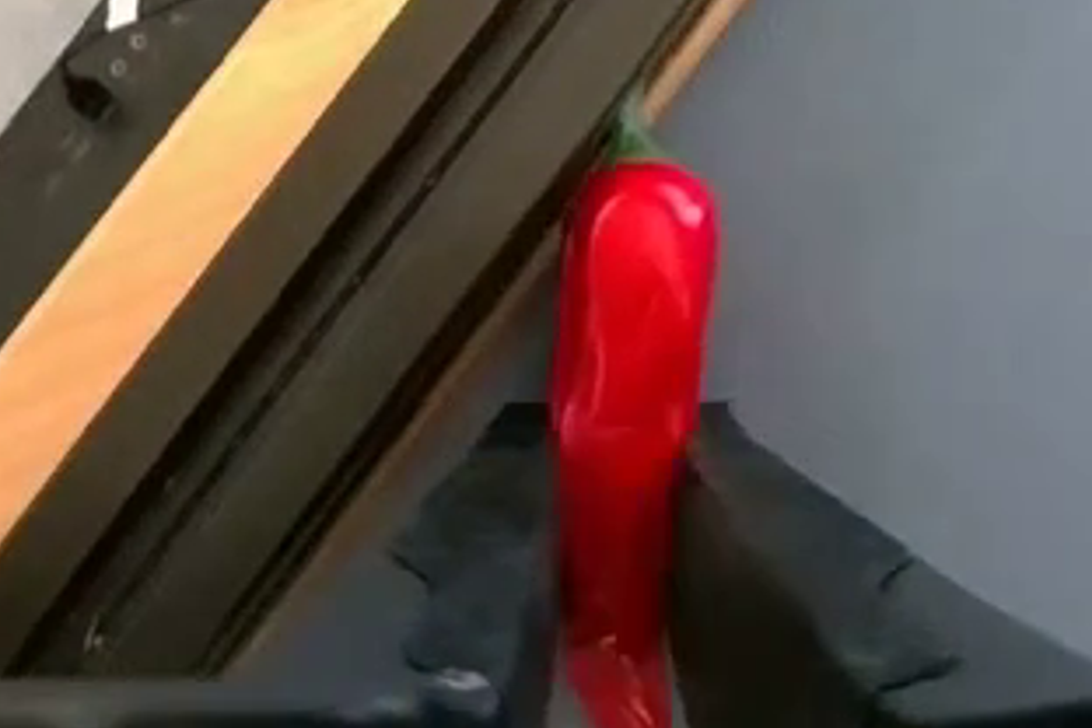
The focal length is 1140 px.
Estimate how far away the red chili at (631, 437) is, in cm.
8.3
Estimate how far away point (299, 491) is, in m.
0.089
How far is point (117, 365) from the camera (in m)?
0.085
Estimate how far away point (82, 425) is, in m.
0.085
